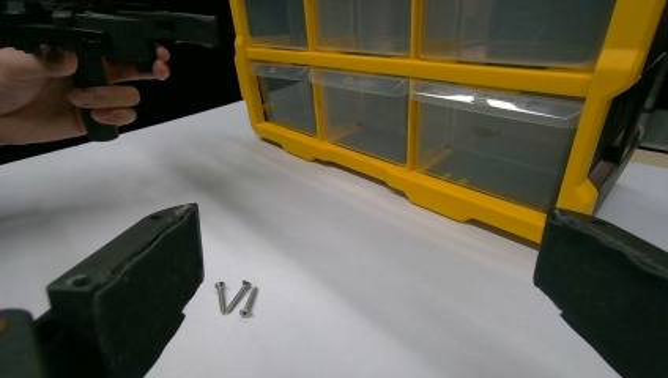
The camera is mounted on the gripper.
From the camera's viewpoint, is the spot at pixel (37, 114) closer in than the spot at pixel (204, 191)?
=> Yes
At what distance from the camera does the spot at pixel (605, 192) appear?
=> Looks like 24.6 centimeters.
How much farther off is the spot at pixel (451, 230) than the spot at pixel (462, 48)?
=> Just about 3.5 centimeters.
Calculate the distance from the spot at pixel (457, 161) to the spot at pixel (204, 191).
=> That's roughly 25.4 centimeters.
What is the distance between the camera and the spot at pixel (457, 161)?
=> 27.2 centimeters from the camera.
